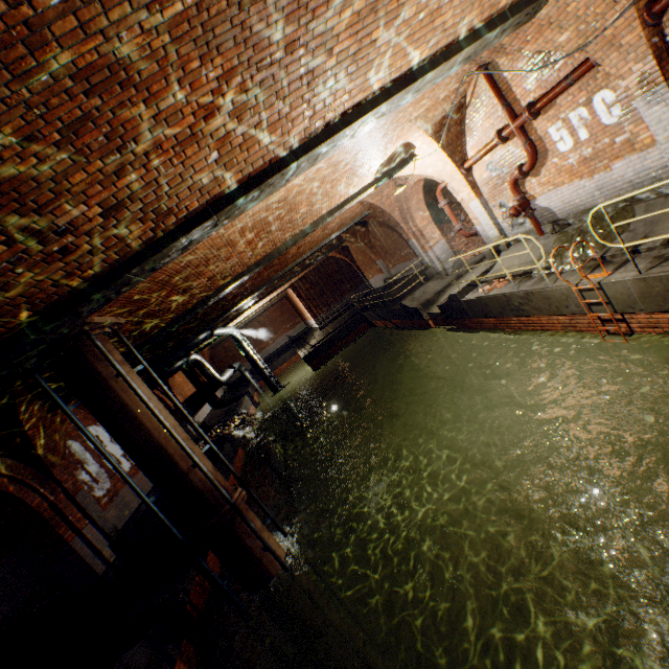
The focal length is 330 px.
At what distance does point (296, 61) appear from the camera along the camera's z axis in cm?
320

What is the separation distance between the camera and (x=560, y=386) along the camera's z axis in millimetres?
9031

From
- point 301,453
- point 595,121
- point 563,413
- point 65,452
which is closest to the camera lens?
point 595,121

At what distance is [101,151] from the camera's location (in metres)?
2.71

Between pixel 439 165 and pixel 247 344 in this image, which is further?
pixel 247 344

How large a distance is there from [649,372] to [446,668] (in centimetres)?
742

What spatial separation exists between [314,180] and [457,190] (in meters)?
5.65

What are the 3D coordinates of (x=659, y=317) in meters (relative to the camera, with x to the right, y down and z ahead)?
(5.37, -0.29, 5.53)

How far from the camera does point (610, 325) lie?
643cm

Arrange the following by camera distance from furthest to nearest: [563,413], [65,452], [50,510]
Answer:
[563,413] > [65,452] > [50,510]

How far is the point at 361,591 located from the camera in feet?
32.6

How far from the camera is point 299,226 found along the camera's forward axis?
8.96 m

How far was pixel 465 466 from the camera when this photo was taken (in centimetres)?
1183

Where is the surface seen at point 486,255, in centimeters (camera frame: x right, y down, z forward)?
(494, -256, 1086)

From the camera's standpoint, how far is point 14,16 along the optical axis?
1.67 metres

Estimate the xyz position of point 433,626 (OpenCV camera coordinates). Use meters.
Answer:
(2.39, 7.08, 8.10)

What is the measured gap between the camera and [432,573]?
934 centimetres

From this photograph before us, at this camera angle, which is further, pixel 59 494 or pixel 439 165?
pixel 439 165

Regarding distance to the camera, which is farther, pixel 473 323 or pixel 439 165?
pixel 473 323

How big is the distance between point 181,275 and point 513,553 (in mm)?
10384

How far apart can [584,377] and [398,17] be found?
26.9 ft

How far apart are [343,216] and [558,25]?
871cm

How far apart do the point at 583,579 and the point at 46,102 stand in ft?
35.6
